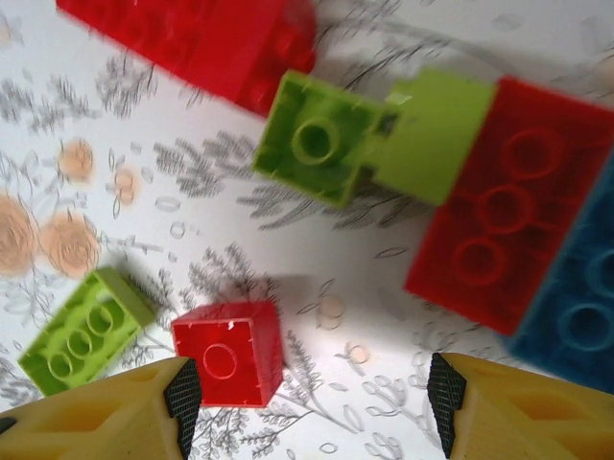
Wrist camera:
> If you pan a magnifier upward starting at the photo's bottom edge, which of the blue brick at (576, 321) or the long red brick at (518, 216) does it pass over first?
the blue brick
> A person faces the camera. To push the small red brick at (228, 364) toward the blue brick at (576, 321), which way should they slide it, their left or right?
left
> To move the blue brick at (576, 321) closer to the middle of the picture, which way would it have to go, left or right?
left
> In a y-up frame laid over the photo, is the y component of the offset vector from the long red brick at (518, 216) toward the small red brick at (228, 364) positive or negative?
negative
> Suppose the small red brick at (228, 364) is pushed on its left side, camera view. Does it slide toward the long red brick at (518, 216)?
yes
